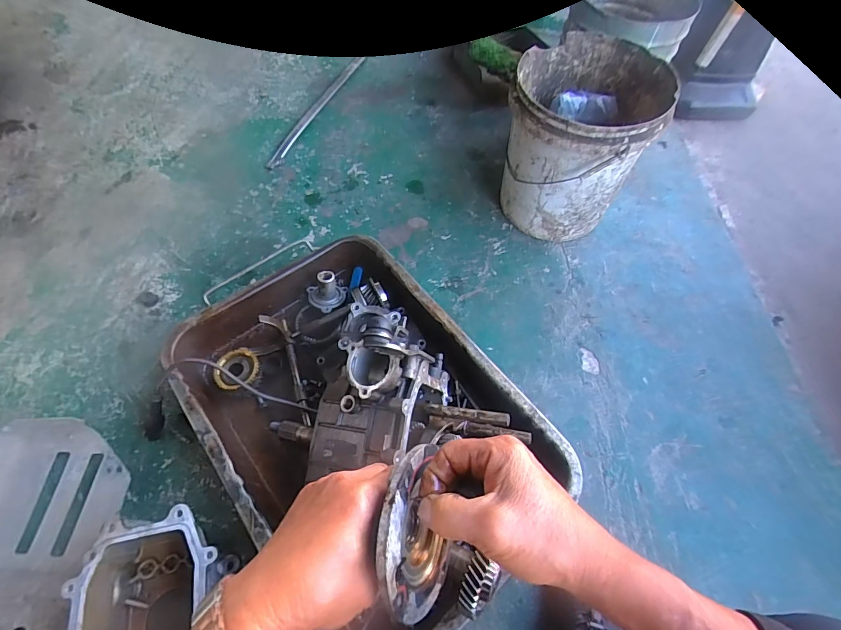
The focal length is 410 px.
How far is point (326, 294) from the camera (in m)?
0.803
